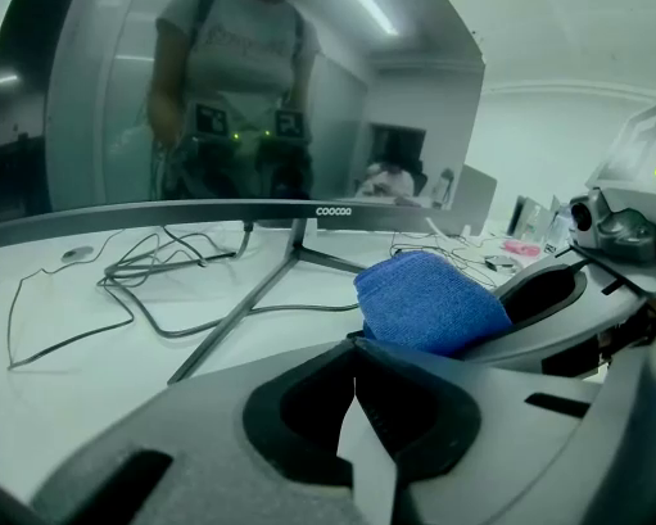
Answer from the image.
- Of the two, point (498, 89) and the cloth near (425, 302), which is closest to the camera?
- the cloth near (425, 302)
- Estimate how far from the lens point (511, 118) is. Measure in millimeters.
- about 1686 millimeters
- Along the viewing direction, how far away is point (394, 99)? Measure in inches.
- about 6.6 inches
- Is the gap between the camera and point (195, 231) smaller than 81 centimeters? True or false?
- true
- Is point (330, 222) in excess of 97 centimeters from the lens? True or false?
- false
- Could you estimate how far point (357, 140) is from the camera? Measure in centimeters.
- about 17.4 centimeters
